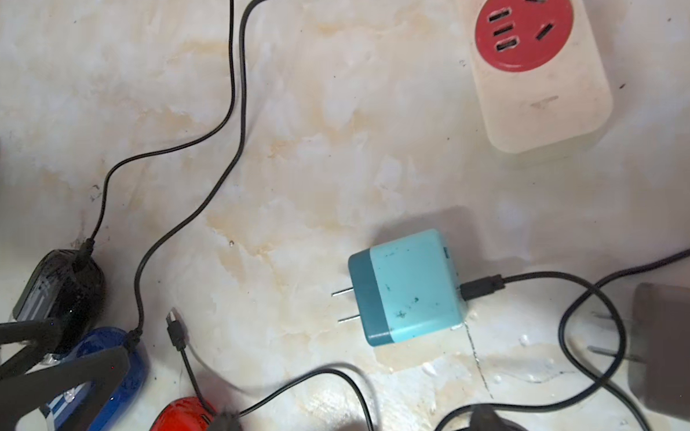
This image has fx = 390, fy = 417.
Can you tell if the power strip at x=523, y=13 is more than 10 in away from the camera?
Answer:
nope
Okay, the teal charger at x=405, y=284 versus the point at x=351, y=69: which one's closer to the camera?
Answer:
the teal charger at x=405, y=284
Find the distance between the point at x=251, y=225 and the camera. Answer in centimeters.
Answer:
24.6 cm
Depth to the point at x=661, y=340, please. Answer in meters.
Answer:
0.135 m
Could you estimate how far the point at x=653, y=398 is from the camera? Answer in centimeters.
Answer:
13.5 cm
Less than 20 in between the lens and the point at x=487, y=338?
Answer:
yep
